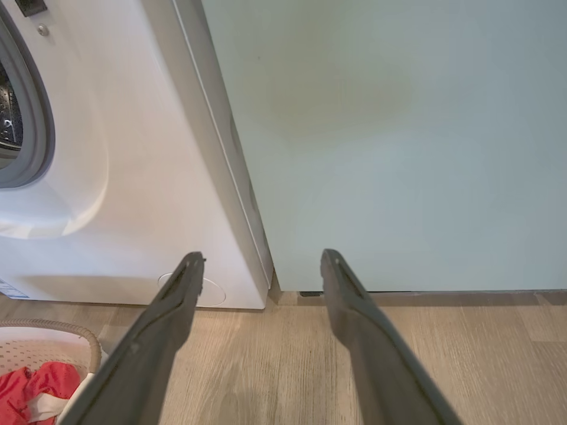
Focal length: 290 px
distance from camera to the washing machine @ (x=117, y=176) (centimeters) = 29.1
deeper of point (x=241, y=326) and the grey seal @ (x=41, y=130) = point (x=241, y=326)
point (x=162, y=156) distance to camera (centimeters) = 26.6
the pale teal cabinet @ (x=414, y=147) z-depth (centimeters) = 25.4
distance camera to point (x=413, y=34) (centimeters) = 19.2
